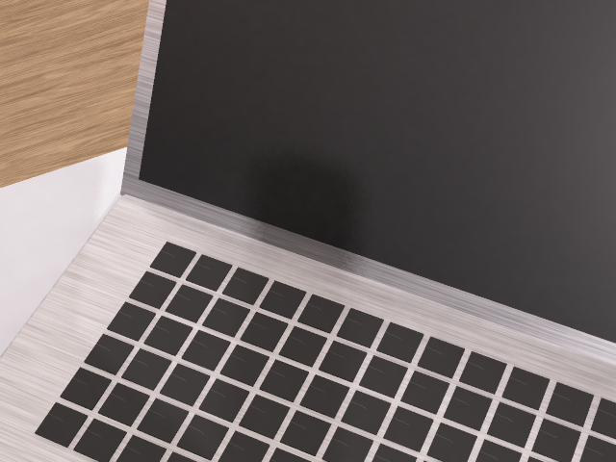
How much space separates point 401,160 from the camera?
1.564 feet

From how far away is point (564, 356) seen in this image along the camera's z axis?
46.9cm

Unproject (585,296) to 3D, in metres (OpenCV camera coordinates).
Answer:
(0.118, 0.028, 0.462)

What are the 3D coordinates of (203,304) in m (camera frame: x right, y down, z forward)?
(-0.047, 0.033, 0.491)

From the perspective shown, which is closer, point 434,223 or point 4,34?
point 434,223

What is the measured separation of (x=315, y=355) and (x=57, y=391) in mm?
112

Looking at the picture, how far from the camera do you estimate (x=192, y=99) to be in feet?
1.666

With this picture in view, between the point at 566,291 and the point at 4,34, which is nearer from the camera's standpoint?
the point at 566,291

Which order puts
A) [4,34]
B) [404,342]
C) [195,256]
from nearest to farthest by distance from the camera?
[404,342]
[195,256]
[4,34]

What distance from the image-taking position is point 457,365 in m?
0.467

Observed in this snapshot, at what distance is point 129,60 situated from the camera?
5.385 feet

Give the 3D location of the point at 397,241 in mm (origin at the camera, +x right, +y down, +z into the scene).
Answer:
(40, 5, 488)

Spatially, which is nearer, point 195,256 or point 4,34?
point 195,256

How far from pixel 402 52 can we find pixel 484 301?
115 millimetres

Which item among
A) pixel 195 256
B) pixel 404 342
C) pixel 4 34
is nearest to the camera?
pixel 404 342

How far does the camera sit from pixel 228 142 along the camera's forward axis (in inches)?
19.95

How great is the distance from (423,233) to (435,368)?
60 millimetres

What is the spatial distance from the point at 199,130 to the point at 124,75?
1146 mm

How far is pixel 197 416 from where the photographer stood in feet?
1.493

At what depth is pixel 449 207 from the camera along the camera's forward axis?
474mm

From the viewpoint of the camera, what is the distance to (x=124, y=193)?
536 millimetres

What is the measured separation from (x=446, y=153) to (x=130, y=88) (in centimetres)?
119.2

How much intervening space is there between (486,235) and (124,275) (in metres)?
0.167
